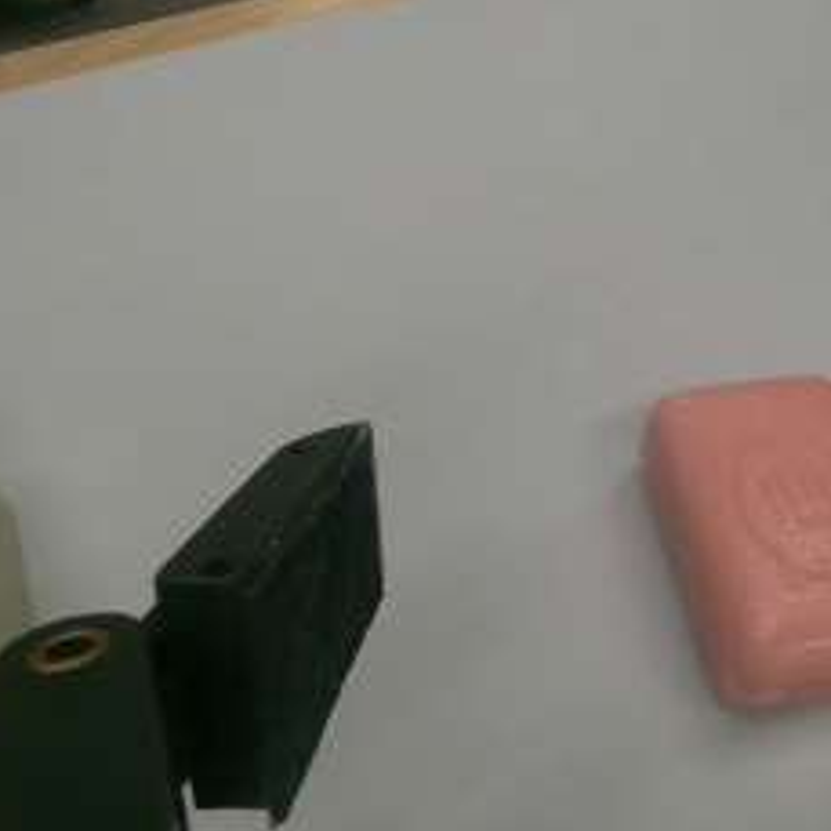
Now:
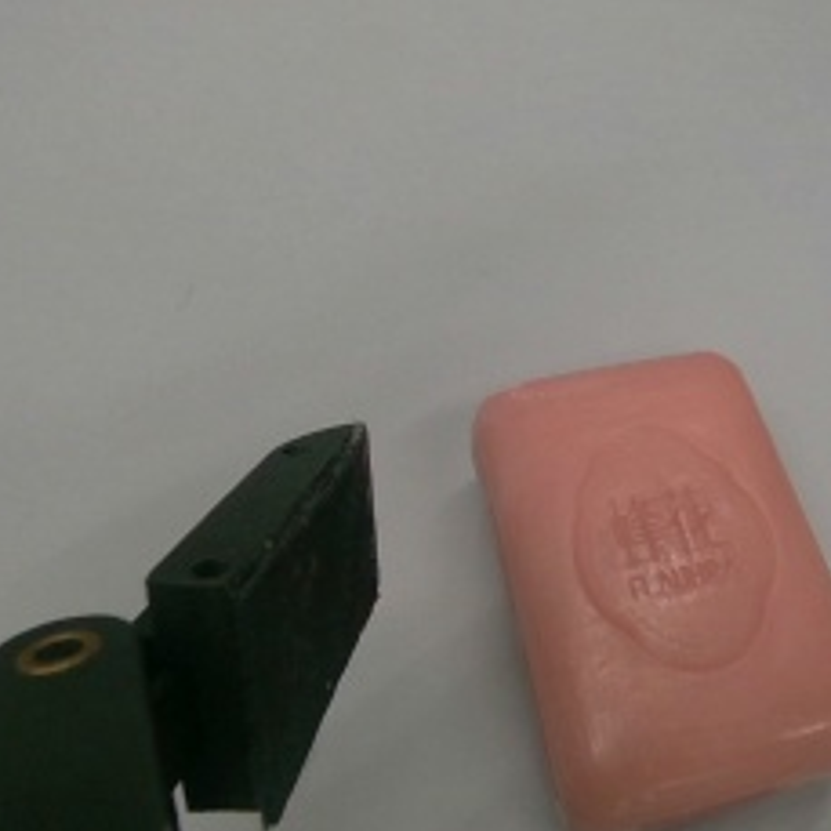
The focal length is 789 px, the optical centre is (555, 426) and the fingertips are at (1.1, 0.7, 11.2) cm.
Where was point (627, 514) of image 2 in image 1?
[769, 479]
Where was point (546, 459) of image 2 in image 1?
[707, 440]
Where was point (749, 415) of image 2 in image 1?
out of view
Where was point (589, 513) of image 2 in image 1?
[742, 477]
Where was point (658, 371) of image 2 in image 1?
[783, 385]
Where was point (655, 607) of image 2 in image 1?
[794, 539]
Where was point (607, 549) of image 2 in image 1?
[757, 501]
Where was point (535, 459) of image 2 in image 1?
[700, 440]
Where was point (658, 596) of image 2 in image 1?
[795, 533]
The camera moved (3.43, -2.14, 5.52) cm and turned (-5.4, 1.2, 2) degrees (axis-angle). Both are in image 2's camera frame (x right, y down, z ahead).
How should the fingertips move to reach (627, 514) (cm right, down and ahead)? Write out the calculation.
Same point in image 1: (769, 479)
Lens distortion: small
Corrected for the turn = (769, 479) rotated by (5.4, -1.2, -2) degrees = (751, 397)
Disparity in x = 751 - 627 = 124 px
Pixels from centre = 751 - 555 = 196 px
Depth = (focal length * move right - pixels from centre * move ahead) / disparity = (789 * 3.43 - 196 * 5.52) / 124 = (2706.27 - 1081.92) / 124 = 1624.35 / 124 = 13.1 cm
Right of the camera = (x - centre x) * depth / focal length = (627 - 555) * 13.1 / 789 = 1.2 cm
Down from the camera = (y - centre y) * depth / focal length = (514 - 426) * 13.1 / 789 = 1.5 cm
From the fingertips = (right, down, depth) - fingertips = (1.2, 1.5, 13.1) - (1.1, 0.7, 11.2) = (0.1, 0.8, 1.9) cm
Between the fingers? no
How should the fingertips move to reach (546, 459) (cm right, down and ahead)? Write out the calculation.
Same point in image 1: (707, 440)
Lens distortion: small
Corrected for the turn = (707, 440) rotated by (5.4, -1.2, -2) degrees = (689, 361)
Disparity in x = 689 - 546 = 143 px
Pixels from centre = 689 - 555 = 134 px
Depth = (focal length * move right - pixels from centre * move ahead) / disparity = (789 * 3.43 - 134 * 5.52) / 143 = (2706.27 - 739.68) / 143 = 1966.59 / 143 = 13.8 cm
Right of the camera = (x - centre x) * depth / focal length = (546 - 555) * 13.8 / 789 = -0.2 cm
Down from the camera = (y - centre y) * depth / focal length = (459 - 426) * 13.8 / 789 = 0.6 cm
From the fingertips = (right, down, depth) - fingertips = (-0.2, 0.6, 13.8) - (1.1, 0.7, 11.2) = (-1.3, -0.1, 2.6) cm
Between the fingers? no
